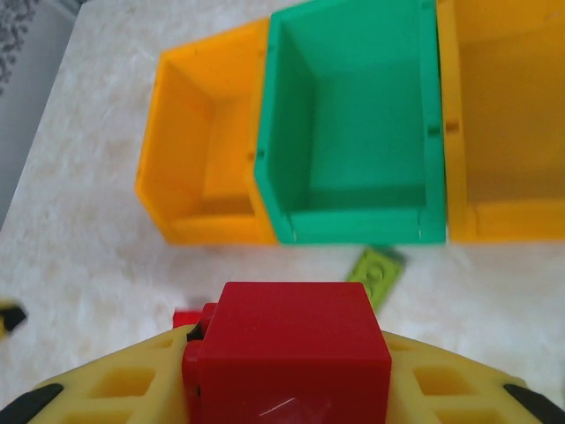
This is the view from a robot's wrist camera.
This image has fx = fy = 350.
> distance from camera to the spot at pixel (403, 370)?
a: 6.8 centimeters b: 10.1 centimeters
a
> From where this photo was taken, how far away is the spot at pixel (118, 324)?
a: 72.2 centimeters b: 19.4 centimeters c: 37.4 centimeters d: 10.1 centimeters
c
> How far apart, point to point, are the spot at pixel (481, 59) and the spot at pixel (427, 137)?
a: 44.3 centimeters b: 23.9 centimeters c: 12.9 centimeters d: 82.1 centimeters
c
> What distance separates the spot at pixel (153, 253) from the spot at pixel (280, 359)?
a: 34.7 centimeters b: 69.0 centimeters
a
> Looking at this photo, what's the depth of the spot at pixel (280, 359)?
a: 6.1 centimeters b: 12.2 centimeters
a
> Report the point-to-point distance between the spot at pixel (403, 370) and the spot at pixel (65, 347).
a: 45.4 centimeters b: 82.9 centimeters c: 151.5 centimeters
a
